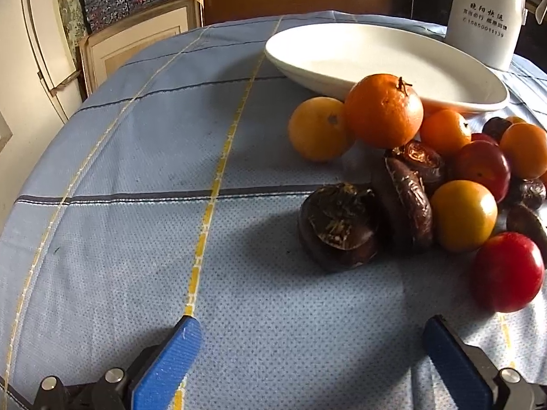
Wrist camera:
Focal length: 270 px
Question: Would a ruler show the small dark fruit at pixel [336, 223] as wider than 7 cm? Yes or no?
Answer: no

